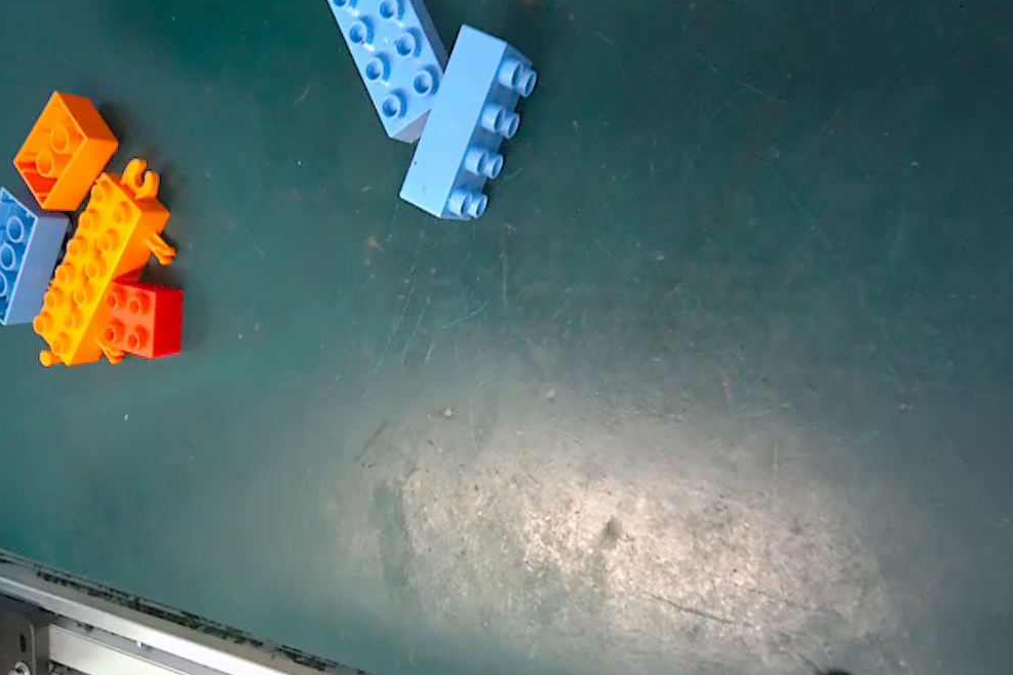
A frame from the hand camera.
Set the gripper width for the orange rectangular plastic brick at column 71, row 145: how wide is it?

0.043 metres

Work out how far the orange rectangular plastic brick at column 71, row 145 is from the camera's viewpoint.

0.353 metres

